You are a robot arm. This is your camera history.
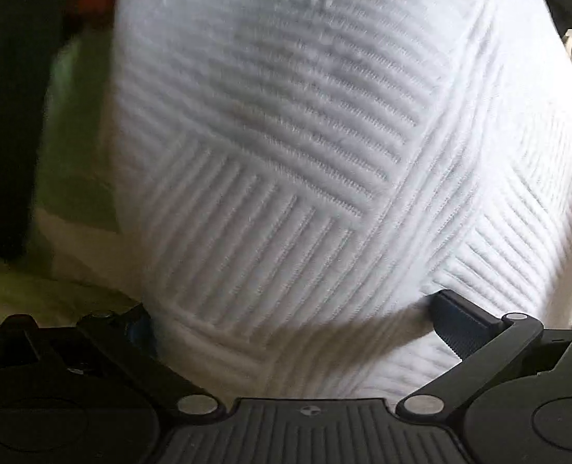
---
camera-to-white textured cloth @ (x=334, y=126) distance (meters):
0.104
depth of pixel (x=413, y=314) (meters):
0.118
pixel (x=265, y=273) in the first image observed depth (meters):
0.110
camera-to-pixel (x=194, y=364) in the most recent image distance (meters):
0.119
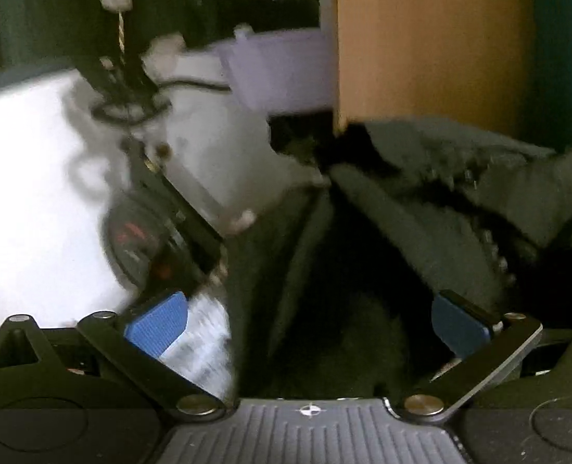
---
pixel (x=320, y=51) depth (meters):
0.666
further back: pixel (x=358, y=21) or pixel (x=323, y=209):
pixel (x=358, y=21)
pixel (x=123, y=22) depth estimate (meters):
1.304
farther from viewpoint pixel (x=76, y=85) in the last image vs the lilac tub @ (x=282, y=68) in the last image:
pixel (x=76, y=85) in the last image
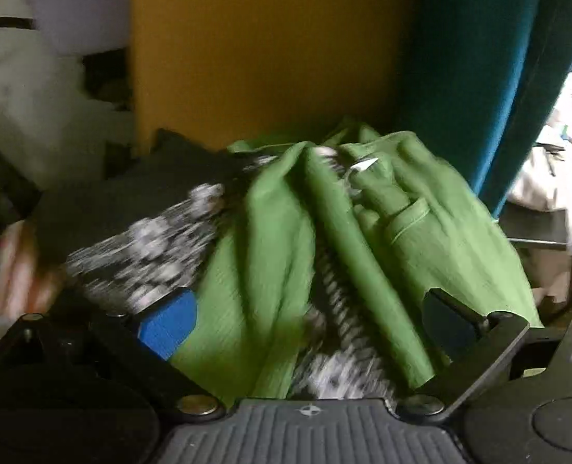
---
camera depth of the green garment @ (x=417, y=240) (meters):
0.188
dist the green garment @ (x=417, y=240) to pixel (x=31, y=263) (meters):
0.253
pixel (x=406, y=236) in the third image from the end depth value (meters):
0.111
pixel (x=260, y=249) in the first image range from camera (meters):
0.109
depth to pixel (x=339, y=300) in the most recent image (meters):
0.187
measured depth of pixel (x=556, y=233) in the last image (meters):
0.519
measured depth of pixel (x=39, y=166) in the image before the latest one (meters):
1.184
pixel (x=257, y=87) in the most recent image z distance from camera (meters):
0.366
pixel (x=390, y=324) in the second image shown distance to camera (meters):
0.242
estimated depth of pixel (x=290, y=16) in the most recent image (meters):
0.311
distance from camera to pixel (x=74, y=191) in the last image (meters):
0.230
